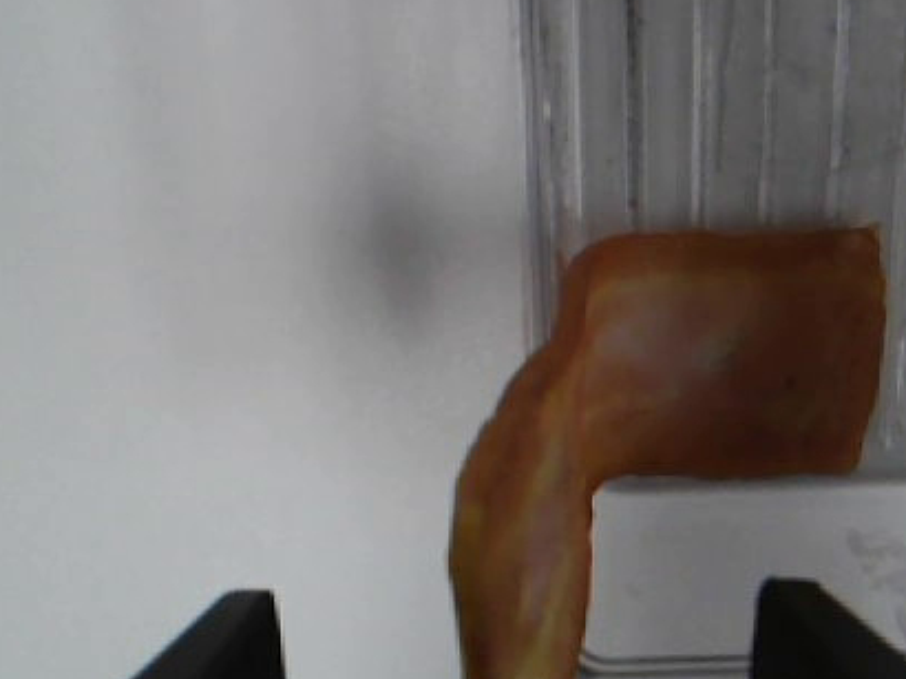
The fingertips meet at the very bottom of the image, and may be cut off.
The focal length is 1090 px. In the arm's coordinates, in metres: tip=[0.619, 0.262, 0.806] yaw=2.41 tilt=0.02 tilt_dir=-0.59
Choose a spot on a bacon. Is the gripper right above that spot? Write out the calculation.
Bacon: pixel (633, 412)
Where the gripper would land: (510, 663)
Error right in the image ≈ 0.021 m
Error up in the image ≈ 0.001 m
Image right, in the arm's axes = (cos(yaw), sin(yaw)) = (cos(2.41), sin(2.41)) = (-0.744, 0.668)
Image up, in the arm's axes = (-sin(yaw), cos(yaw)) = (-0.668, -0.744)
Move = error right * image right + error up * image up = 0.021 * (-0.744, 0.668) + 0.001 * (-0.668, -0.744) = (-0.016, 0.013) m
Target = tip + move = (0.619, 0.262) + (-0.016, 0.013) = (0.603, 0.275) m
Distance to move = sqrt((-0.016)^2 + 0.013^2) = 0.021 m
Lined up (within 0.02 m)? 0.021 >= 0.02, so no
